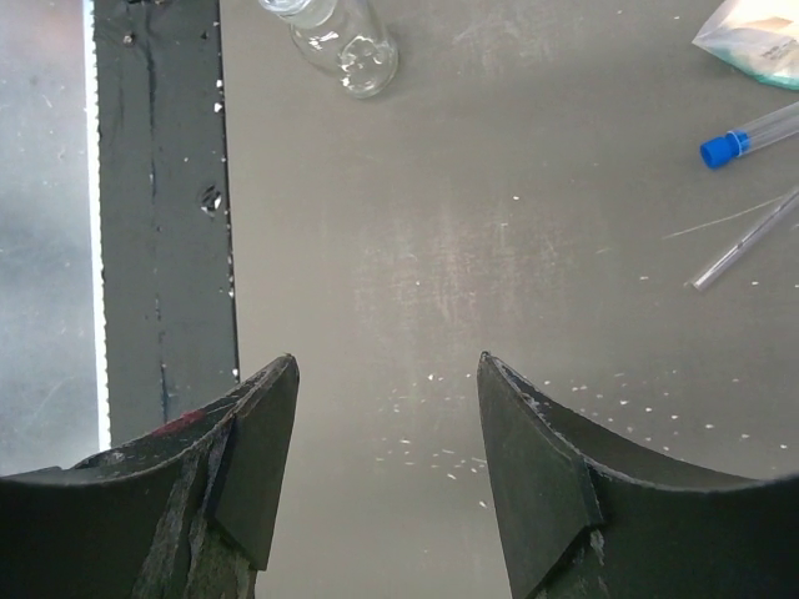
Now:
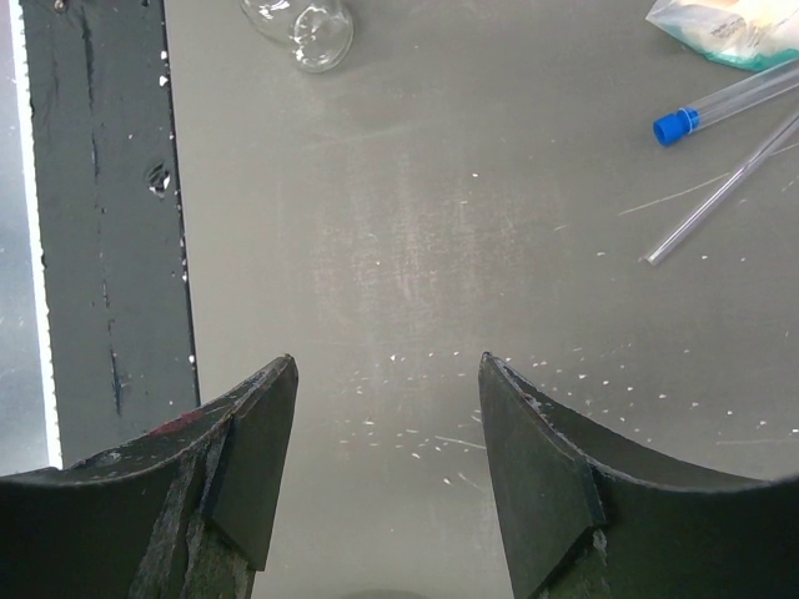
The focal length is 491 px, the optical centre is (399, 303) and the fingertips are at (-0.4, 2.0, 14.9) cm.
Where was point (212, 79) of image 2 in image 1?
[263, 105]
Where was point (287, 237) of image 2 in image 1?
[330, 257]
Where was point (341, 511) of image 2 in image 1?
[375, 529]
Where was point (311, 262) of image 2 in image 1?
[352, 281]
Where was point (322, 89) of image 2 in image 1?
[367, 114]
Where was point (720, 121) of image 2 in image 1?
[771, 145]
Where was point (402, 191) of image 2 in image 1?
[443, 213]
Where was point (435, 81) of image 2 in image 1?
[477, 106]
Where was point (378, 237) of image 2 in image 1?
[419, 258]
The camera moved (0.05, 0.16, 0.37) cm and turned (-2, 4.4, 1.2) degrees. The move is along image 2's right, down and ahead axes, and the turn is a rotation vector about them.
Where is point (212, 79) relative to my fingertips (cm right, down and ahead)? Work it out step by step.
In image 1: (263, 105)
Lens distortion: small
Corrected for the turn = (263, 105) rotated by (2, -4.4, -1.2) degrees = (215, 83)
Disparity in y = 83 − 79 = 4 px, too small to triangulate
Estimated depth ≈ 31.4 cm
Right of the camera ≈ -12.1 cm
Down from the camera ≈ -14.5 cm
Offset = (right, down, depth) − fingertips = (-12.1, -14.5, 31.4) − (-0.4, 2.0, 14.9) = (-11.7, -16.5, 16.5) cm
If I closed now, would that point be between the fingertips? no
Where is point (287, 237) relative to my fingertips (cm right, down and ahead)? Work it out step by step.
In image 1: (330, 257)
Lens distortion: small
Corrected for the turn = (330, 257) rotated by (2, -4.4, -1.2) degrees = (290, 241)
Disparity in y = 241 − 237 = 4 px, too small to triangulate
Estimated depth ≈ 29.9 cm
Right of the camera = (x − centre x) × depth ÷ focal length = (287 − 399) × 29.9 ÷ 491 = -6.8 cm
Down from the camera = (y − centre y) × depth ÷ focal length = (237 − 303) × 29.9 ÷ 491 = -4.0 cm
Offset = (right, down, depth) − fingertips = (-6.8, -4.0, 29.9) − (-0.4, 2.0, 14.9) = (-6.4, -6.0, 15.0) cm
If I closed now, would that point be between the fingertips? no
